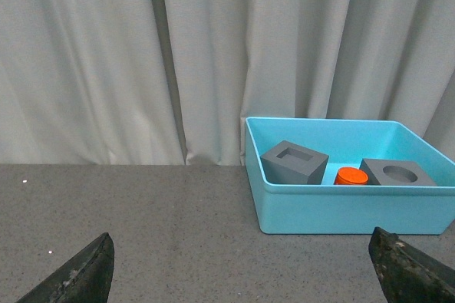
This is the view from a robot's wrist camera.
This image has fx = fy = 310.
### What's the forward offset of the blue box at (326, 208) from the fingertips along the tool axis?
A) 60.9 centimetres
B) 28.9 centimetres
B

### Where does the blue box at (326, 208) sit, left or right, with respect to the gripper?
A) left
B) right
B

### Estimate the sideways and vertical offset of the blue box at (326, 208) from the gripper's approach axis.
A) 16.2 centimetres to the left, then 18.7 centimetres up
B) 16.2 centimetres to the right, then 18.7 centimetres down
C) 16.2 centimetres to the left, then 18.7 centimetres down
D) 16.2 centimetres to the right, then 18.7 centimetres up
B

